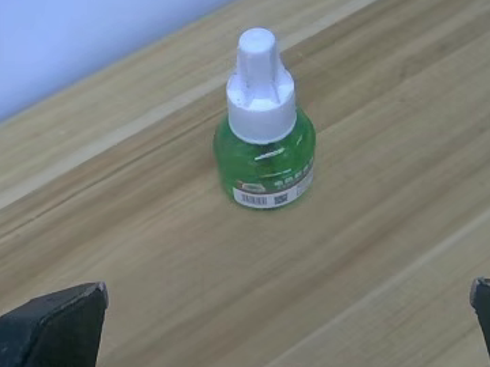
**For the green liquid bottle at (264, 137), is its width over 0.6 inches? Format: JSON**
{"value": true}

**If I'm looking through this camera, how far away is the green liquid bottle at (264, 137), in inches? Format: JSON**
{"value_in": 8.3}

